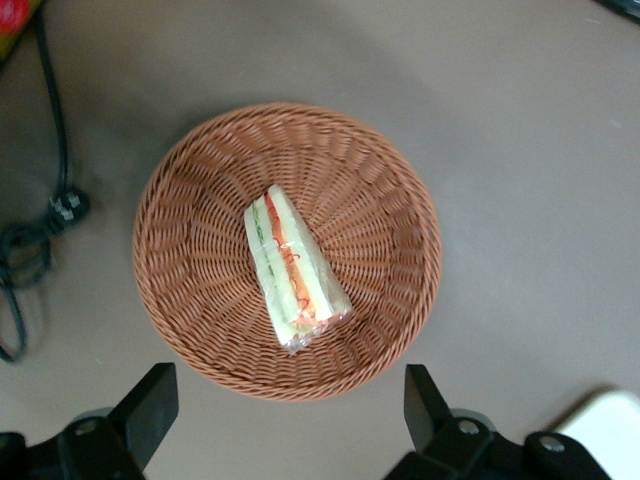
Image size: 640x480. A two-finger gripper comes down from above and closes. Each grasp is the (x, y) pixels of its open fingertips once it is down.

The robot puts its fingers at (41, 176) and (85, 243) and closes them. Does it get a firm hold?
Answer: Yes

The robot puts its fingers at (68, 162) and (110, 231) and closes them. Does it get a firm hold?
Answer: No

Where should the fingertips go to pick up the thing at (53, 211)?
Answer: [[61, 175], [73, 239]]

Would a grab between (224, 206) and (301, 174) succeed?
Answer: No

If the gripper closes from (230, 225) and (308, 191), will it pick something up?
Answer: No

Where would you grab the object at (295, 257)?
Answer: [[252, 302], [334, 267]]

